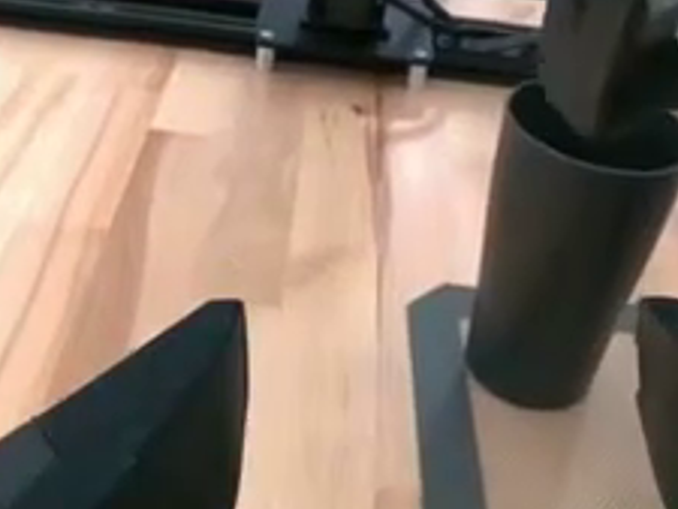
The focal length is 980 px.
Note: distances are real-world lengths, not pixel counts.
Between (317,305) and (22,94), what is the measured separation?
0.257 m

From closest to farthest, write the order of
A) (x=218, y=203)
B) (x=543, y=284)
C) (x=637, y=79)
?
1. (x=637, y=79)
2. (x=543, y=284)
3. (x=218, y=203)

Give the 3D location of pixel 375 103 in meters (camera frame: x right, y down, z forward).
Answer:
(0.024, -0.102, 0.651)

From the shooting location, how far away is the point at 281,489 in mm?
387

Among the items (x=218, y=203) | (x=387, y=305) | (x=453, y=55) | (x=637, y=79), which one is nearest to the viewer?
(x=637, y=79)

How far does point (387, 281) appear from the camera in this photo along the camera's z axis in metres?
0.502

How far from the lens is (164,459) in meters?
0.076

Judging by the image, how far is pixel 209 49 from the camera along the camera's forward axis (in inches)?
27.03

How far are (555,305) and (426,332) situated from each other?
3.39 inches

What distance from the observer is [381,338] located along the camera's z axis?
1.524 feet

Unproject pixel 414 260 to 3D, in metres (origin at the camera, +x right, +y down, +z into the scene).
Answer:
(0.040, 0.002, 0.519)

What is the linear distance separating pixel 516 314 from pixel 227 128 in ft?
0.848

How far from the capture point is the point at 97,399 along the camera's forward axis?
0.081 m

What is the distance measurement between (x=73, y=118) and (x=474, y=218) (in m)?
0.248

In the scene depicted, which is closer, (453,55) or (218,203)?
(218,203)

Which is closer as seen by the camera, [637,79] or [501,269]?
[637,79]

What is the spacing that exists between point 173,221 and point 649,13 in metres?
0.395

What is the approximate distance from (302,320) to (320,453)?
0.081 meters

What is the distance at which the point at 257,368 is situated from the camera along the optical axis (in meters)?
0.440

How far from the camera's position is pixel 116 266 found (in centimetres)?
48.4

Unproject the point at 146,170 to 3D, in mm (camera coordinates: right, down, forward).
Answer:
(-109, -48, 553)

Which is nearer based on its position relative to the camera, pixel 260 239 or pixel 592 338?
pixel 592 338

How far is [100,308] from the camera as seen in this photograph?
1.502ft
